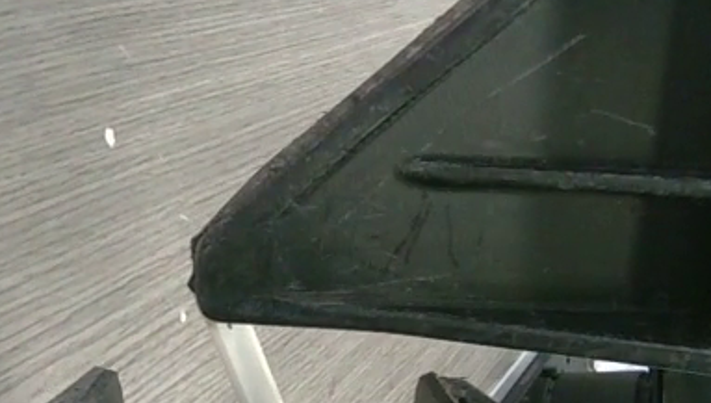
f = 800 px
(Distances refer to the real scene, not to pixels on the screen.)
- the spot at pixel (641, 363) distance from the spot at pixel (214, 125): 8.1 inches
- more distant: the spot at pixel (155, 80) or the spot at pixel (465, 49): The spot at pixel (155, 80)
- real distance the spot at pixel (155, 80) to the spot at pixel (375, 52): 5.9 inches
- depth of the spot at pixel (517, 58): 4.4 inches
- the spot at pixel (465, 49) → the spot at pixel (526, 13) length: 0.4 inches
- closer to camera (the spot at pixel (375, 52) vs the spot at pixel (214, 125)): The spot at pixel (214, 125)
- the spot at pixel (641, 363) distance to camera: 4.3 inches
